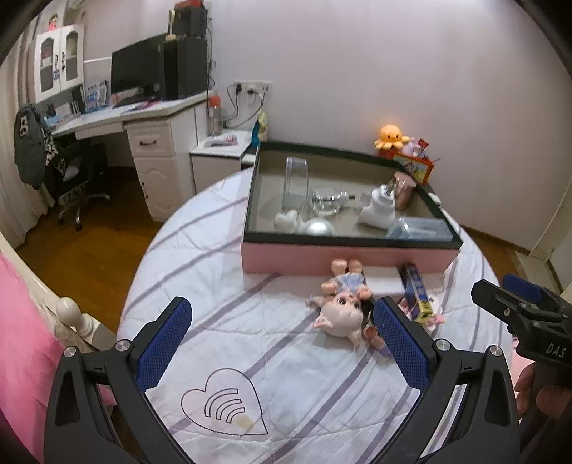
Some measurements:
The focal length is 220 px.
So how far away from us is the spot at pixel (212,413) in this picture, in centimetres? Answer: 12.5 centimetres
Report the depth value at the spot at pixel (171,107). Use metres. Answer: 0.793 metres
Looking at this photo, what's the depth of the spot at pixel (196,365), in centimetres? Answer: 15.3 centimetres
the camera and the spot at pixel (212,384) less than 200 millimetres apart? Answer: Yes
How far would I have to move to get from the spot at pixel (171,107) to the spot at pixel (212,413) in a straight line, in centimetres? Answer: 108.2 centimetres
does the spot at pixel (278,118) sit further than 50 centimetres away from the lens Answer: Yes
